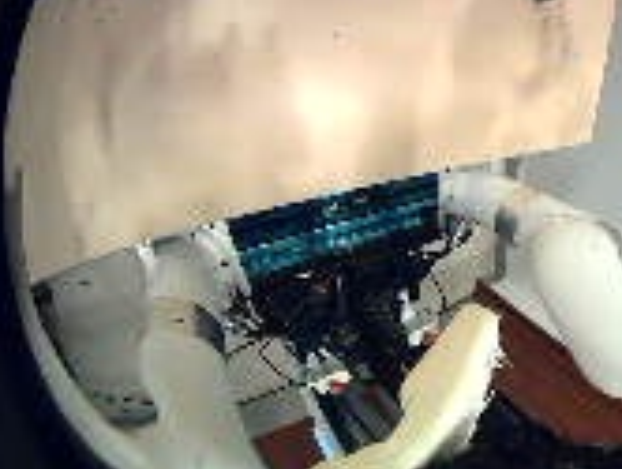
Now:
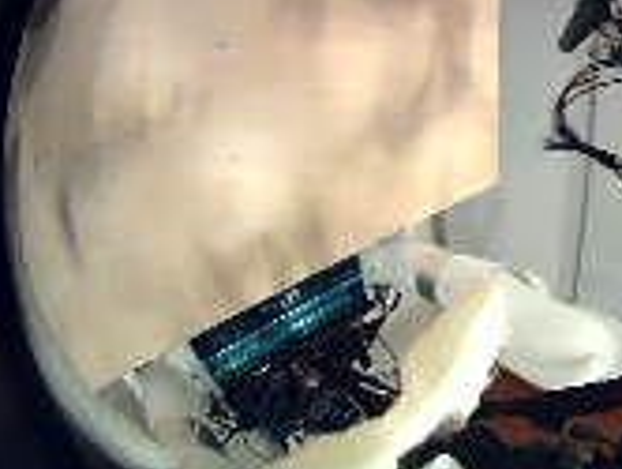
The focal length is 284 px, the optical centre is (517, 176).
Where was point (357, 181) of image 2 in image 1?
[457, 97]
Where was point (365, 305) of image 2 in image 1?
[429, 234]
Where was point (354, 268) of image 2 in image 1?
[430, 189]
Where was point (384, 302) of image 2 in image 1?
[452, 234]
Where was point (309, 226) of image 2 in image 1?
[396, 129]
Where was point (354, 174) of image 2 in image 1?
[455, 87]
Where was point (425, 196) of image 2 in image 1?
[518, 135]
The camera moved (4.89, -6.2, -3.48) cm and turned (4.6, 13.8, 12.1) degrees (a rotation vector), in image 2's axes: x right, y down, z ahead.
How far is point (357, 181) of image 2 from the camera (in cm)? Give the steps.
Same point in image 1: (457, 97)
Lens distortion: too large to triangulate
Depth ~ 40.4 cm
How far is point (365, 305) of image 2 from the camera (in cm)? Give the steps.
Same point in image 1: (429, 234)
Lens distortion: too large to triangulate
Depth ~ 47.5 cm
